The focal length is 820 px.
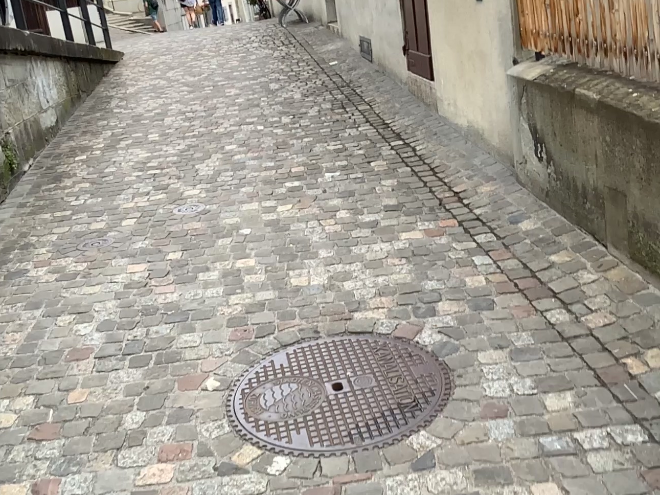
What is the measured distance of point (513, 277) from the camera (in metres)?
3.39

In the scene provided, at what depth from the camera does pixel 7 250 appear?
4.36 meters

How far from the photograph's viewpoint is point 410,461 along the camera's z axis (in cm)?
232

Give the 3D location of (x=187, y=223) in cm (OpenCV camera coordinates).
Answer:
(-78, -13, 446)

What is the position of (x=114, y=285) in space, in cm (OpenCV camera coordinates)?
(-99, 17, 375)

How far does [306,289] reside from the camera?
3.51 m

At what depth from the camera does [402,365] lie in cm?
283

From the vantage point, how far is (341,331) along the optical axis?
3.12m

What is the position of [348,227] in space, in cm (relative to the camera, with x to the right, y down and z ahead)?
(10, -10, 416)

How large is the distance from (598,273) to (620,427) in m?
1.00

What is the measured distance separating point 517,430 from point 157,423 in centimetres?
112

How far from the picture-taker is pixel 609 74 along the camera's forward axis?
3.18 meters

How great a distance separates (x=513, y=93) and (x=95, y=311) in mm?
2284

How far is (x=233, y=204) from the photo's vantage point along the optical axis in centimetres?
469

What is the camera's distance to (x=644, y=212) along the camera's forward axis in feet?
9.56

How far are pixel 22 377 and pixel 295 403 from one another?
1.07 metres
